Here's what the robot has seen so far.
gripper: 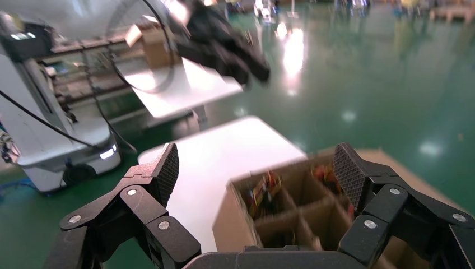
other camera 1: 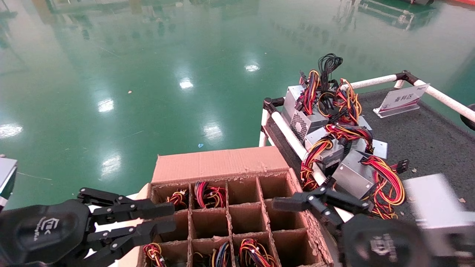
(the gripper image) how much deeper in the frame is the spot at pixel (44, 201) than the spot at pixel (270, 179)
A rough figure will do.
984 millimeters
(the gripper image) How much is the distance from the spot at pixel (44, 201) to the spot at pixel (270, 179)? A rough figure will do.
1601 millimeters
